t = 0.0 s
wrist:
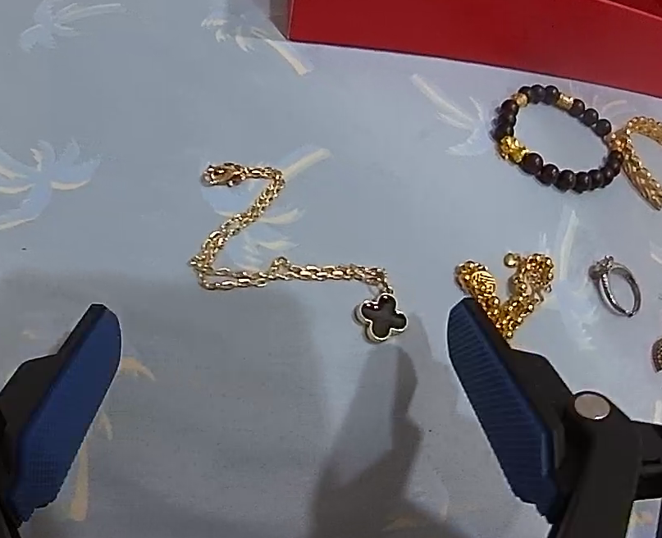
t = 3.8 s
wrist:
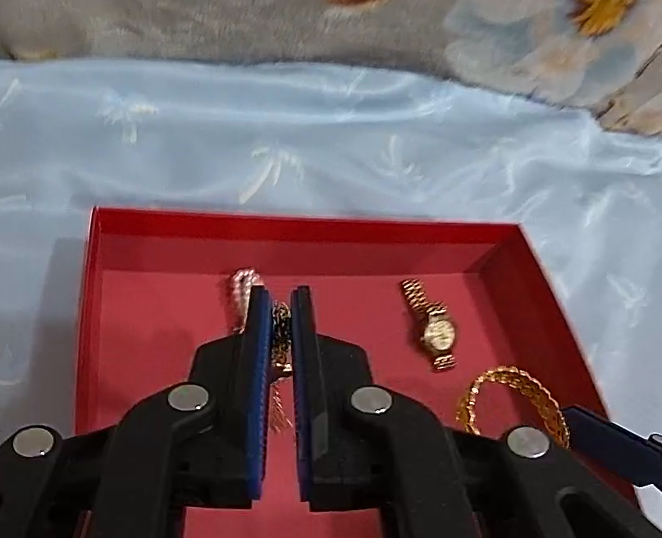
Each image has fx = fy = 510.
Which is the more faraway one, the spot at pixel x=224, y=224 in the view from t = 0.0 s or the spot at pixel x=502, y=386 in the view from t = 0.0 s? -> the spot at pixel x=224, y=224 in the view from t = 0.0 s
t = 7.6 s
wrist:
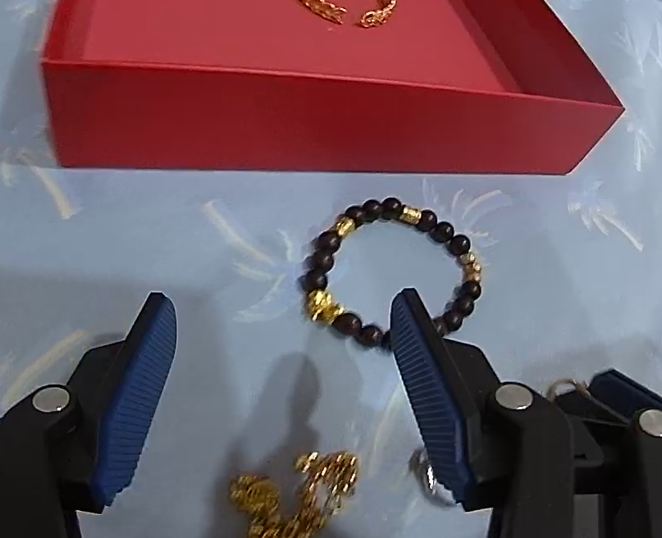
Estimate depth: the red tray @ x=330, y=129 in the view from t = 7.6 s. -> 16.9 cm
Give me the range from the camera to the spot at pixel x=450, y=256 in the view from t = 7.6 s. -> 19.2 cm
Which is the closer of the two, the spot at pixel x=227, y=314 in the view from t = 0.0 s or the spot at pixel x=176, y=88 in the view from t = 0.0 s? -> the spot at pixel x=227, y=314 in the view from t = 0.0 s
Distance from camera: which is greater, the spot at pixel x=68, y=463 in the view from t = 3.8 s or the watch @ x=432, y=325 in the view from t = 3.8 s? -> the watch @ x=432, y=325 in the view from t = 3.8 s
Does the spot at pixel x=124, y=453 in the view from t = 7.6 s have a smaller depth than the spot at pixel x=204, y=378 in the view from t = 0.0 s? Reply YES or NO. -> YES
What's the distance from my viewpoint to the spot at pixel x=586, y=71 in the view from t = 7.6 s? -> 21.7 cm
